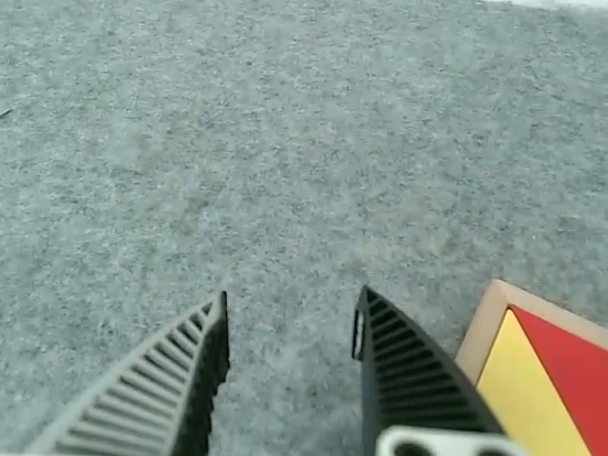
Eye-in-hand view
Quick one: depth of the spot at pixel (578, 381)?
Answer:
186 millimeters.
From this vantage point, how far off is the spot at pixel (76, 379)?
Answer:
196 millimeters.
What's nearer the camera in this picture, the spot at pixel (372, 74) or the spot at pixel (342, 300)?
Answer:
The spot at pixel (342, 300).
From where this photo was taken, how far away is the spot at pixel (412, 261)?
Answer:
222 millimeters.
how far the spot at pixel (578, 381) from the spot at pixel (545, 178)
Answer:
99 millimeters.
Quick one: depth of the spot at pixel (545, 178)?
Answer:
243 millimeters.
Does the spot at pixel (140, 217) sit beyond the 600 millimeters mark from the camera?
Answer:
No.
